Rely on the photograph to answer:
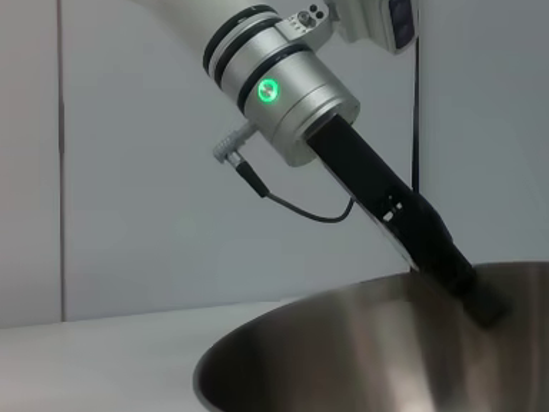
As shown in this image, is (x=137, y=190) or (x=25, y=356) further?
(x=137, y=190)

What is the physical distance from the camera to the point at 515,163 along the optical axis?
831 millimetres

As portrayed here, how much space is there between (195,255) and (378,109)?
25.7 cm

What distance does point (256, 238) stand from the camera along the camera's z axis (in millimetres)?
893

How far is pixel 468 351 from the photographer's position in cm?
45.3

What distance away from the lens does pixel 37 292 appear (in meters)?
0.810

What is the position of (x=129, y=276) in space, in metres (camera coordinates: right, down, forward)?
(-0.138, 0.068, 0.842)

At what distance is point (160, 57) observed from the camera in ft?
2.734

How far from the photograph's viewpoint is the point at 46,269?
31.92 inches

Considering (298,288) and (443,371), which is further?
(298,288)

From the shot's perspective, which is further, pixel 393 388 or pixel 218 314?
pixel 218 314

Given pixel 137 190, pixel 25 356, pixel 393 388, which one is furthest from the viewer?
pixel 137 190

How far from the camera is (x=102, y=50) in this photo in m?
0.810

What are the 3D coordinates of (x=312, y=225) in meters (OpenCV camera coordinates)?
(0.040, 0.021, 0.919)

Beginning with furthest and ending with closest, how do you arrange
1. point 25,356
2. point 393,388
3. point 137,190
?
point 137,190 > point 25,356 > point 393,388

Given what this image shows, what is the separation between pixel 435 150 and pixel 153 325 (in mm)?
364

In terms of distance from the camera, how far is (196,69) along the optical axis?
847 millimetres

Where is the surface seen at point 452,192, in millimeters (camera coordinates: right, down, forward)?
(193, -15, 927)

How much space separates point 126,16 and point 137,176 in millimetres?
150

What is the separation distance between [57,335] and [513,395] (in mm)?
454

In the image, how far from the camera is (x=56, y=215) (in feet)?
2.655

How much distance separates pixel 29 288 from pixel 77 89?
185mm

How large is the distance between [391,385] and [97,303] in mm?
440
